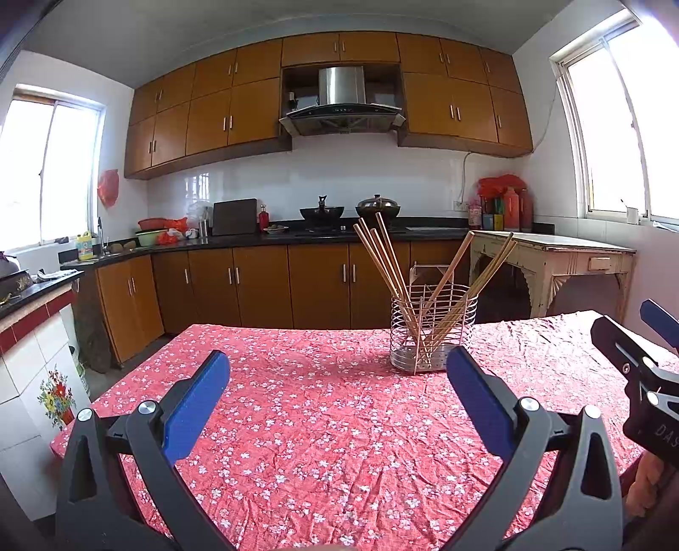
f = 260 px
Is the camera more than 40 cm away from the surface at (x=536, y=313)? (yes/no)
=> yes
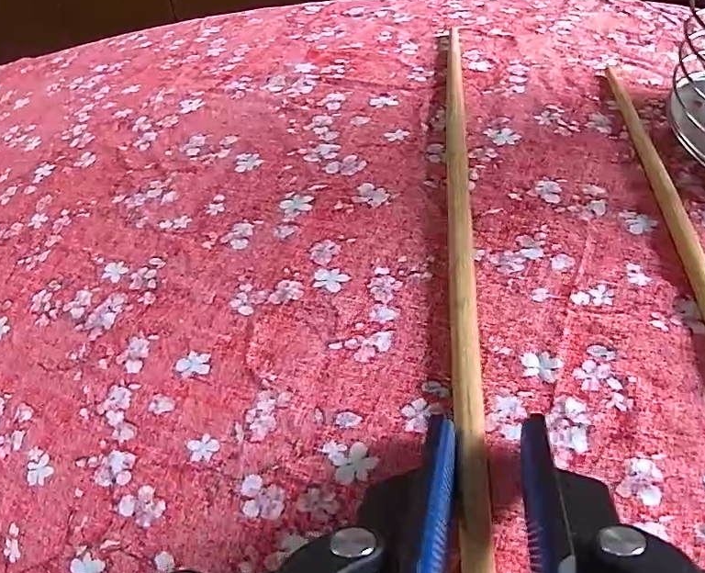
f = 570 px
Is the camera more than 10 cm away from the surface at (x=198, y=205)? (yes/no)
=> yes
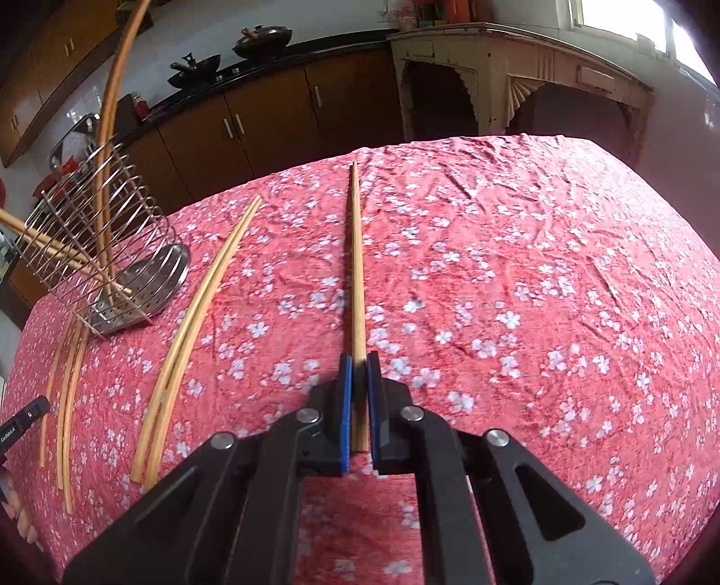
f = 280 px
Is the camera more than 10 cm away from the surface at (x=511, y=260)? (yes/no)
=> yes
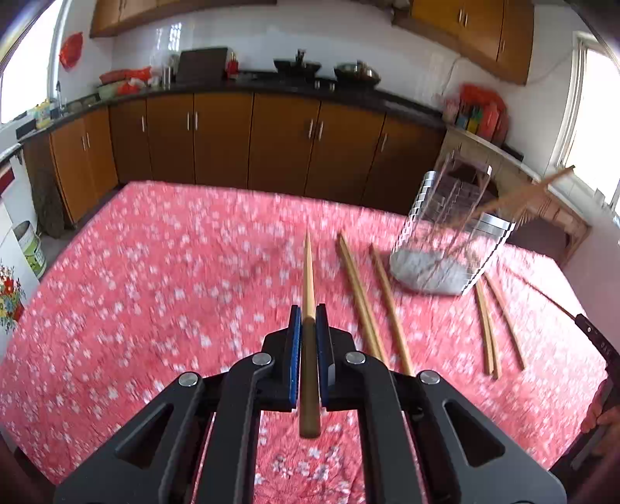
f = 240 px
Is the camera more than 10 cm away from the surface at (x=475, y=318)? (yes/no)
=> yes
